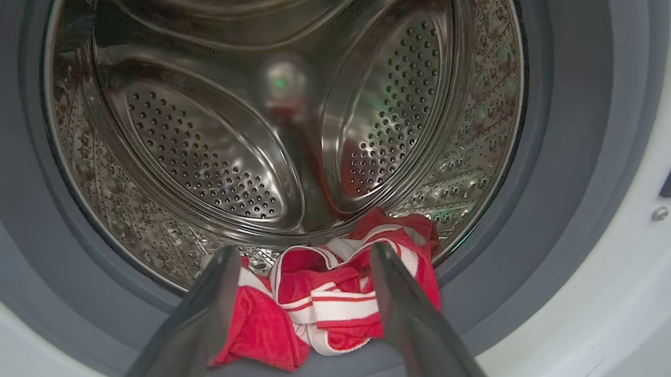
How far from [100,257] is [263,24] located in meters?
0.35

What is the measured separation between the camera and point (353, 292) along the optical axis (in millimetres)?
256

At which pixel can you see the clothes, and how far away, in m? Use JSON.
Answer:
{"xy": [323, 299], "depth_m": 0.248}

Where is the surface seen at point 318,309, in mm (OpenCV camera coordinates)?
(-13, 91, 243)

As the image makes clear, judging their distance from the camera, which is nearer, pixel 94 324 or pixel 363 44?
pixel 94 324

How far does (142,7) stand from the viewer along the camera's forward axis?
1.359ft

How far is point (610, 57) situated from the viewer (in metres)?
0.15

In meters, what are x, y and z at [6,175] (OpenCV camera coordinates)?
(-0.150, -0.007, 0.140)

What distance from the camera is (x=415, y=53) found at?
0.47 metres

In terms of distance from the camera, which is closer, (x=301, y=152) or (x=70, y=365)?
(x=70, y=365)

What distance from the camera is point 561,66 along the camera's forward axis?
0.18 meters

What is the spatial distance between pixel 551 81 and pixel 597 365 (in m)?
0.20

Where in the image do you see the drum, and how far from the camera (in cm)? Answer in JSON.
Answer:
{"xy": [205, 148], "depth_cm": 50.7}

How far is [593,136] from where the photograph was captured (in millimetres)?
172

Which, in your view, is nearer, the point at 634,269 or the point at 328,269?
the point at 634,269

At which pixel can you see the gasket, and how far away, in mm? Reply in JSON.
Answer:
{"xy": [494, 284], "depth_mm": 220}

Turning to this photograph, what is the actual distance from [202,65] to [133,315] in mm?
364

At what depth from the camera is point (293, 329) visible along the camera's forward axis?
239 millimetres

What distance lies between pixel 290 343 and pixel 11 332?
0.16 m

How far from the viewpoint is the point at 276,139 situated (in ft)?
1.67
